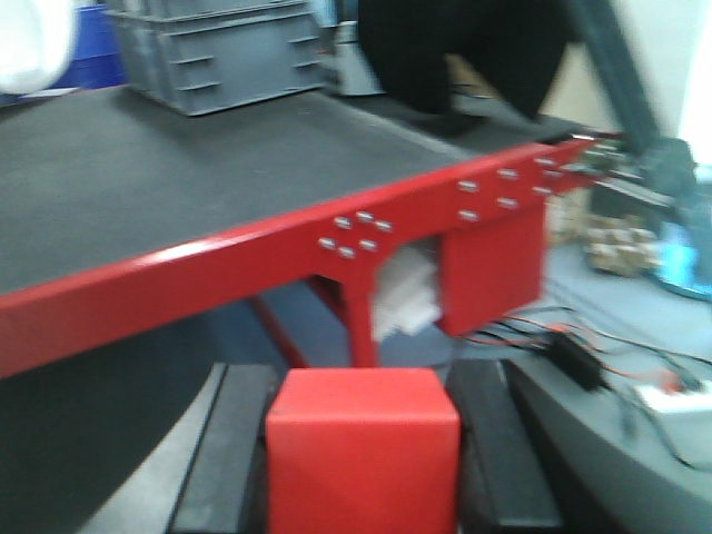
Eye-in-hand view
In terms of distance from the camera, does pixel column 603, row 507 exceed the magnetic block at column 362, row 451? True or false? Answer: false
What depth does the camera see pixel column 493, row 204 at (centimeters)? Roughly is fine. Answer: around 99 cm
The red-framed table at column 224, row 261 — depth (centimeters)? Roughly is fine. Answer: around 79 cm
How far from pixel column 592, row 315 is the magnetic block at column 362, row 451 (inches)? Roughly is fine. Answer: around 75 in
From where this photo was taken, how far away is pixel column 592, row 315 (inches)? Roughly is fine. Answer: around 71 in
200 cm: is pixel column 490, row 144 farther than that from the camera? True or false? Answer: false
